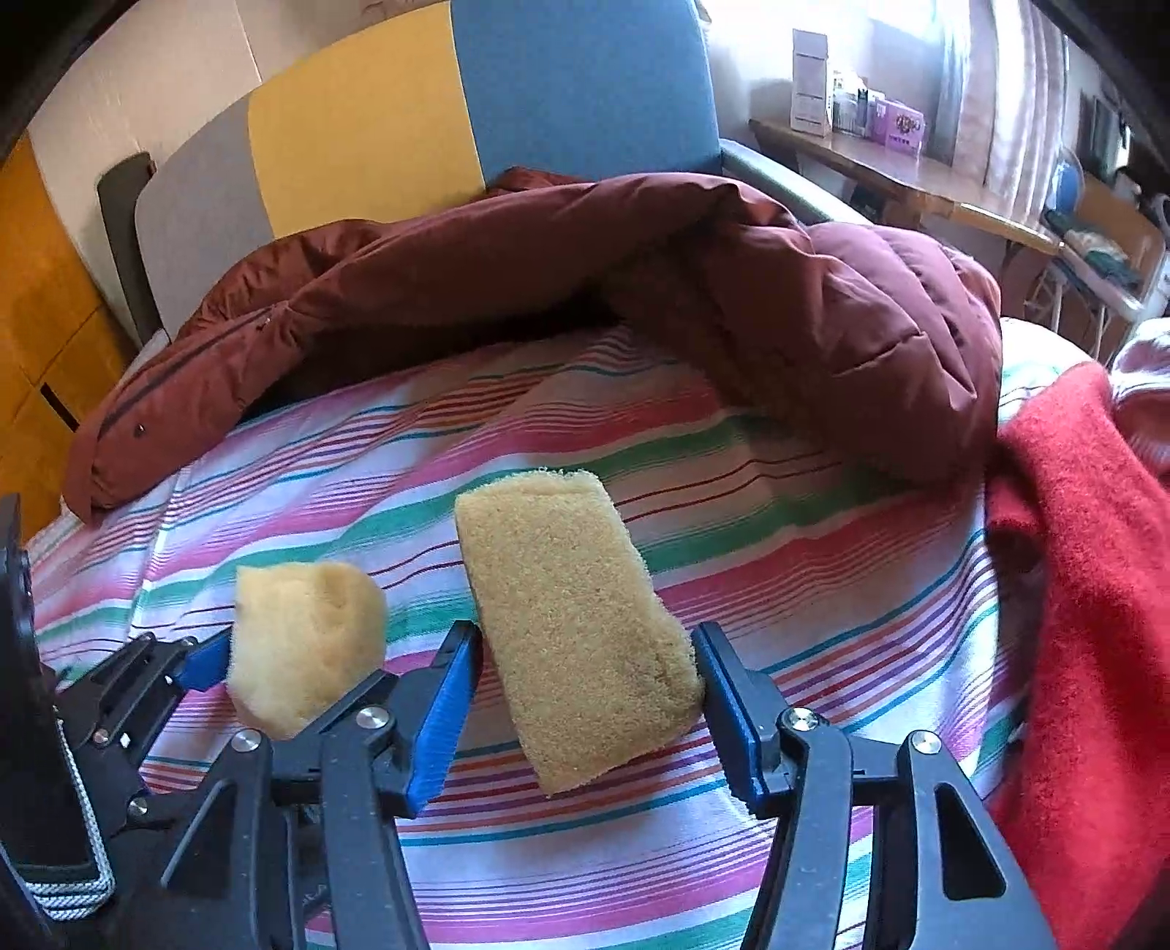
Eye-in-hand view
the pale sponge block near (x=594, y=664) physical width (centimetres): 4.2
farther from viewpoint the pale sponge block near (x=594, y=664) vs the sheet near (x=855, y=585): sheet
